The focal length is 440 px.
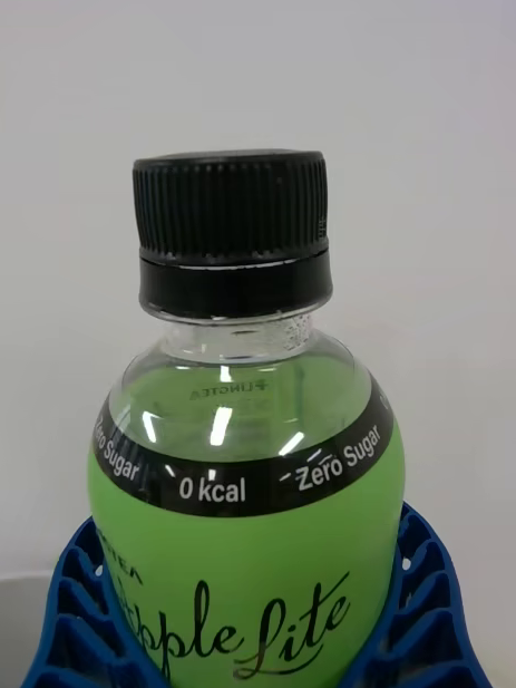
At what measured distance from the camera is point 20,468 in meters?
0.299

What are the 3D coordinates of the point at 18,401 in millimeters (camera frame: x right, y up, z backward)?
(-162, -39, -291)

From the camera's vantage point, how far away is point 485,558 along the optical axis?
24.6 cm

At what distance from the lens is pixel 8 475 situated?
302mm

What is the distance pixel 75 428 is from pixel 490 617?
280mm

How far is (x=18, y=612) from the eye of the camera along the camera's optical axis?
308 mm

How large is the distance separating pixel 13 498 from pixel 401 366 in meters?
0.278

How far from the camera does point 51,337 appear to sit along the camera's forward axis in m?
0.275

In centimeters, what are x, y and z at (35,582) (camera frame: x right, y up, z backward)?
(-16.2, -17.4, -31.2)

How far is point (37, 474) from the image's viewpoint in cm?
29.8

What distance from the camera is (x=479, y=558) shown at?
246 mm

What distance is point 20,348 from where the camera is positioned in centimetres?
28.1

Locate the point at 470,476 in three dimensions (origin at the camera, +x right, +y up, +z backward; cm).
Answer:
(12.0, -7.5, -24.4)

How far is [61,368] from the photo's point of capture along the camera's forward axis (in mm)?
280
